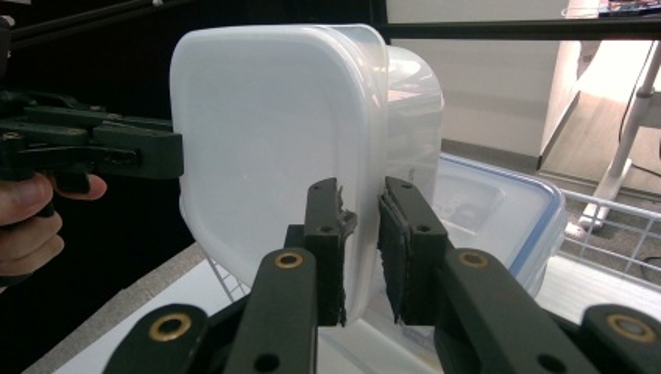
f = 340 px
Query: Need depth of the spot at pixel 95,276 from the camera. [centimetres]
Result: roughly 114 centimetres
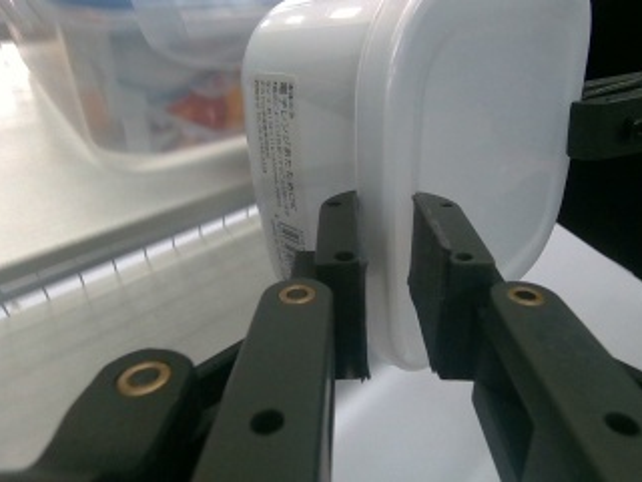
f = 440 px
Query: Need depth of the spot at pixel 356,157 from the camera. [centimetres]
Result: roughly 12 centimetres
